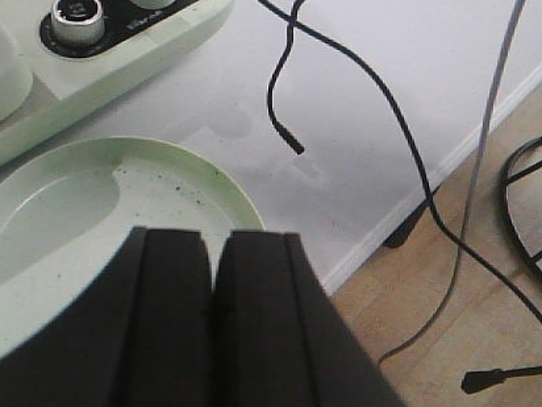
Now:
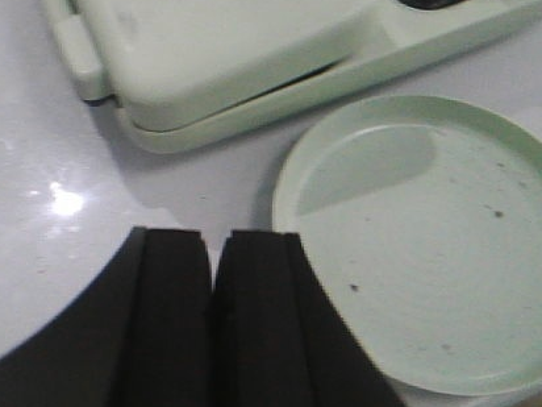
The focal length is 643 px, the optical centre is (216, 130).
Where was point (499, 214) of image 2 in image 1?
hidden
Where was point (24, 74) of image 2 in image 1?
out of view
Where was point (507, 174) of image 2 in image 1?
[185, 196]
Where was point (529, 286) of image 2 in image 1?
hidden
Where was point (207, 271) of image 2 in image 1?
on the gripper
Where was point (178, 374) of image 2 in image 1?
on the gripper
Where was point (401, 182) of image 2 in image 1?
[92, 227]
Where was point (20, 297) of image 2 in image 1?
out of view
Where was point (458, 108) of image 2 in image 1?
[133, 144]
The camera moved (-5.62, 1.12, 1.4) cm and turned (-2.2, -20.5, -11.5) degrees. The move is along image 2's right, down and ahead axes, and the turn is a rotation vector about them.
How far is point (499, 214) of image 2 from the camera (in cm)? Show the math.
Match in image 1: hidden, so can't triangulate
Depth ≈ 39.4 cm
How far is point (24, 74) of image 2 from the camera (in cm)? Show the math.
Match in image 1: out of view, so can't triangulate
Depth ≈ 48.0 cm
